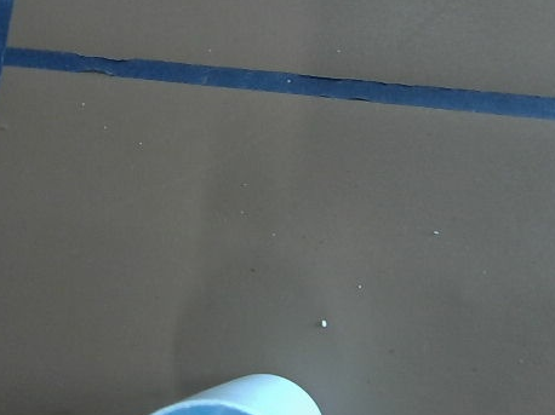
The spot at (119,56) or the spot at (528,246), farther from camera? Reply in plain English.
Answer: The spot at (119,56) is the more distant one.
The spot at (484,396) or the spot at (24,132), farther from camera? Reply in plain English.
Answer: The spot at (24,132) is the more distant one.
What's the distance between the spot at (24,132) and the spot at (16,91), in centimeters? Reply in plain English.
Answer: The distance is about 2.2 cm.
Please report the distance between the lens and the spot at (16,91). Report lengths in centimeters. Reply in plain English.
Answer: That's 29.1 cm.
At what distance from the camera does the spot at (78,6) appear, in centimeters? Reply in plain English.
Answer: Somewhere near 28.7 cm.
